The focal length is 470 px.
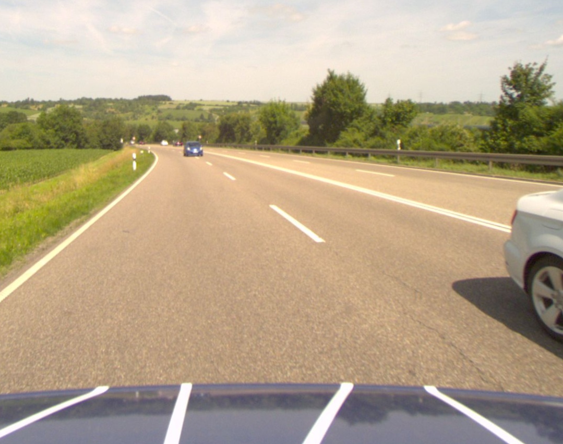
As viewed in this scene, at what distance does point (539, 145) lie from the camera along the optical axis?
68.8ft

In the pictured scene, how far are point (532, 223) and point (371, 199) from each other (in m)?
9.40

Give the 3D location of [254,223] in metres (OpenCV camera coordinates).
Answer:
(-0.61, 0.03, 9.65)

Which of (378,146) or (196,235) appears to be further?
(378,146)

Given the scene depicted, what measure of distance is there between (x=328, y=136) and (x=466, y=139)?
20.3 meters

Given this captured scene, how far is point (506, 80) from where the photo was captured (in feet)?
79.6

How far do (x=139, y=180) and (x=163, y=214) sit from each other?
32.7 ft

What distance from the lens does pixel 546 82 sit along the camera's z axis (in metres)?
23.8

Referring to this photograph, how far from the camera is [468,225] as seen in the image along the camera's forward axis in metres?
4.99

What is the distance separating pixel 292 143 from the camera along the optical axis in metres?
59.2

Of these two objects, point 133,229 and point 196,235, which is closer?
point 196,235

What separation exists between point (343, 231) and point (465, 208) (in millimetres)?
3898

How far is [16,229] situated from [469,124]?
2688 centimetres

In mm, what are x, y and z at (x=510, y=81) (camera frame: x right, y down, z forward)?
(10454, -6736, 24200)

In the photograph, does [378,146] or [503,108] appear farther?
[378,146]

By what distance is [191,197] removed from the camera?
45.5 ft

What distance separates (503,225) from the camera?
450 cm

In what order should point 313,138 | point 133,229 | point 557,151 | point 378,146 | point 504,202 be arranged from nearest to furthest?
1. point 504,202
2. point 133,229
3. point 557,151
4. point 378,146
5. point 313,138

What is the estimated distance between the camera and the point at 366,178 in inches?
787

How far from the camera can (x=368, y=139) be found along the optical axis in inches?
1582

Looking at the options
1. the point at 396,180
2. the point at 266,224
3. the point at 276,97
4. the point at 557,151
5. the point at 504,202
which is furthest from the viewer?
the point at 276,97

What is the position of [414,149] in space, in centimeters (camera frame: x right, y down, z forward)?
(796, -472, 3181)

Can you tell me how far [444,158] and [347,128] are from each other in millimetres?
22025
